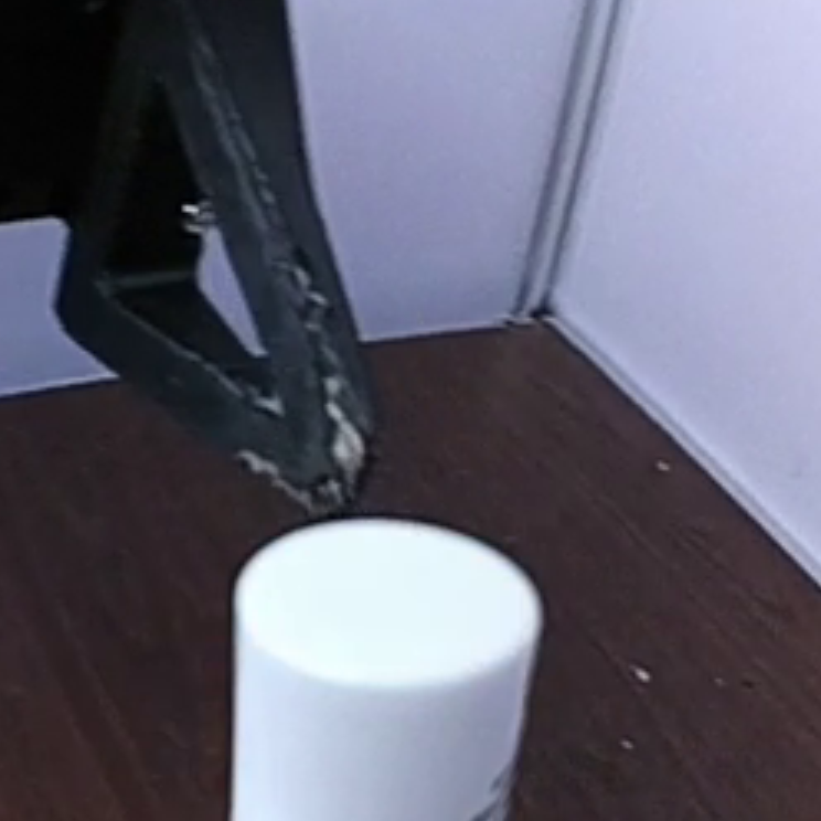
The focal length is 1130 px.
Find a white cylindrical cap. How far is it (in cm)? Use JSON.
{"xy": [388, 633], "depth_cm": 5.5}
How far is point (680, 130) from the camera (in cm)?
78.1
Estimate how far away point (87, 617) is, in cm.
59.7
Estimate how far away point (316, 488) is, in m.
0.126
